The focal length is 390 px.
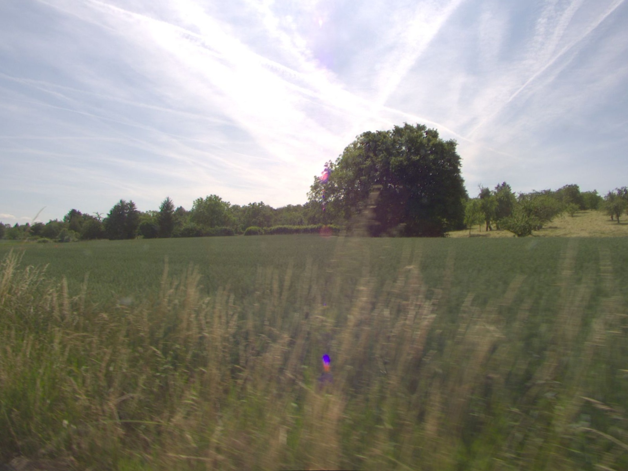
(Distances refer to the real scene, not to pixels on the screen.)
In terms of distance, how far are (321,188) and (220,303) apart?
4871 centimetres

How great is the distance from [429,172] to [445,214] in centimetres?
459

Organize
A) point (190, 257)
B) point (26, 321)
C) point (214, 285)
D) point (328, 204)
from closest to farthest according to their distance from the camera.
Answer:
point (26, 321), point (214, 285), point (190, 257), point (328, 204)

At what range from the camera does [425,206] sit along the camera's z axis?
4166cm

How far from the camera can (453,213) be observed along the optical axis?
137ft

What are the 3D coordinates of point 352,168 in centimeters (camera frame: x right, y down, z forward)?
(573, -957, 5770)

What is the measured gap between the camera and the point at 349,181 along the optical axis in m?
47.4

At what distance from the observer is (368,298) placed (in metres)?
4.71

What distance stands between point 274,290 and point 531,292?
315 cm

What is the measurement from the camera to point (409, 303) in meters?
4.20

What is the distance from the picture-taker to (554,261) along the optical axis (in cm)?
790

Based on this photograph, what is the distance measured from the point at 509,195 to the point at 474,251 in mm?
71507

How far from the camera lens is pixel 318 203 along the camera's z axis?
52.5 m

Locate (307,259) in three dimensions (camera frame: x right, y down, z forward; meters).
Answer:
(-0.16, 0.61, 10.14)

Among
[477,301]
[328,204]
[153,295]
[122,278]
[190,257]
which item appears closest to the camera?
[477,301]

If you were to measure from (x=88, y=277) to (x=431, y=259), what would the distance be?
721cm

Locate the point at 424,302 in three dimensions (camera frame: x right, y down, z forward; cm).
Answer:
(113, 66, 392)

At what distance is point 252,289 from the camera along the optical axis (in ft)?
17.9

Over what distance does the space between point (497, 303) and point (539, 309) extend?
1.34 ft

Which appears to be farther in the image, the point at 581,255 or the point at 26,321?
the point at 581,255

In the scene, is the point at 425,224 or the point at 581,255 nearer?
the point at 581,255

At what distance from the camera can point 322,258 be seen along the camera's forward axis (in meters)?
10.4
